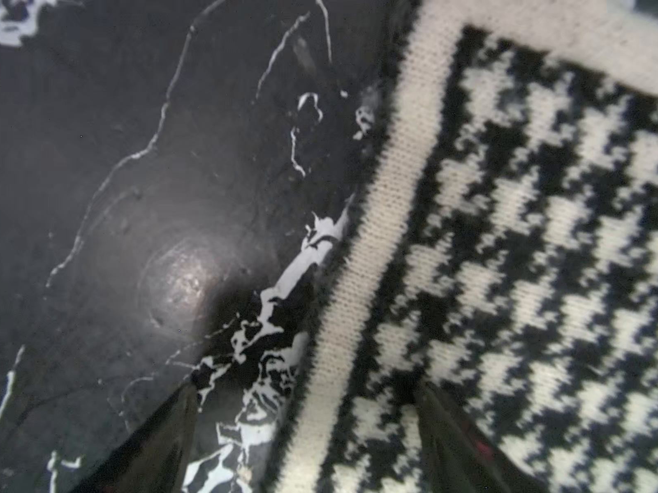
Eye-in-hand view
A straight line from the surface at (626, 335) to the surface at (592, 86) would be 8 cm long.
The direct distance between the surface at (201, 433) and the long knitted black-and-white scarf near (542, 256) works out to 12 cm.
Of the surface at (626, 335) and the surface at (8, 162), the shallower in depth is the surface at (8, 162).
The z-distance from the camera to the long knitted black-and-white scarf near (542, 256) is 9 cm.
